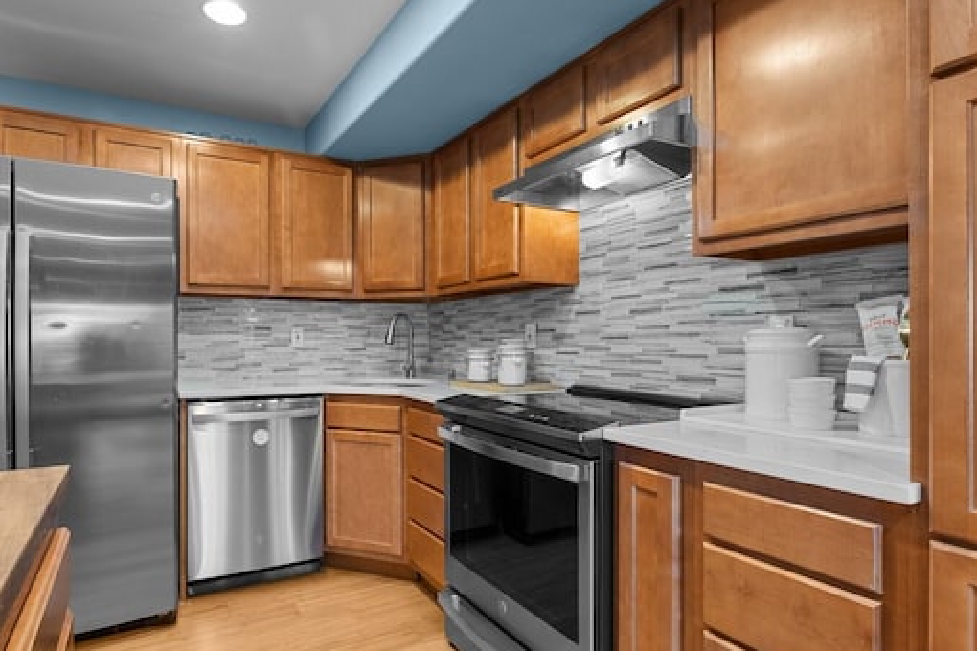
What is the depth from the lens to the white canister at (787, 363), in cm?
154.5
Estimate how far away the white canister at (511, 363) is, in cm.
272.7
